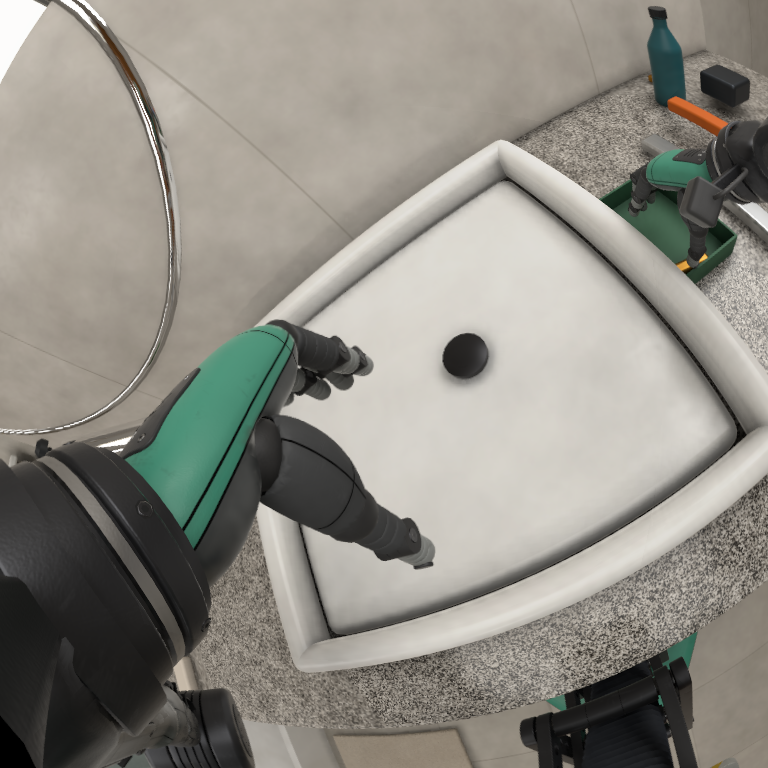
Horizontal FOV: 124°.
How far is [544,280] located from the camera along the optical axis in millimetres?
389

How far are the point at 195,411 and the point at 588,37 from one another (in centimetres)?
80.1

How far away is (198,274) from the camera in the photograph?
21.81 inches

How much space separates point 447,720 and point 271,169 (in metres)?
0.78

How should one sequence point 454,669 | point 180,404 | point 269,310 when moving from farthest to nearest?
point 269,310, point 454,669, point 180,404

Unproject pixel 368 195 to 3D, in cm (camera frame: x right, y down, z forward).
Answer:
(-2.6, -32.2, 54.8)

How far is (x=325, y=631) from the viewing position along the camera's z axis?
385 millimetres

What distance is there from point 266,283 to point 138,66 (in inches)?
17.81

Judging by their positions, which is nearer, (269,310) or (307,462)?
(307,462)

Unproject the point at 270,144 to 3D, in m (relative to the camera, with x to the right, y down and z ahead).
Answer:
(-0.167, -0.353, 0.422)

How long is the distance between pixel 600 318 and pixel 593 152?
1.098ft

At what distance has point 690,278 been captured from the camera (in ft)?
0.92

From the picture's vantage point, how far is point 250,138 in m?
0.40

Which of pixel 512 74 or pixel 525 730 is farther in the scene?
pixel 512 74

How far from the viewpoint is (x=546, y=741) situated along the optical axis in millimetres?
275

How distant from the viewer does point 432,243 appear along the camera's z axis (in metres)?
0.51

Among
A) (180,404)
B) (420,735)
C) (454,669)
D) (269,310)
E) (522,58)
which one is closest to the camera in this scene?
(180,404)

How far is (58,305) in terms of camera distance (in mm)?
459

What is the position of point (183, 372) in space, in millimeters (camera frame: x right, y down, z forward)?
(-459, -26, 724)

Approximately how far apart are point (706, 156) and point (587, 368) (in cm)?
24.4

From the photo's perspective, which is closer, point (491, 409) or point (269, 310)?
point (491, 409)

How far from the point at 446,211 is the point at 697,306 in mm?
399

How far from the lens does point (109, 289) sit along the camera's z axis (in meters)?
0.49
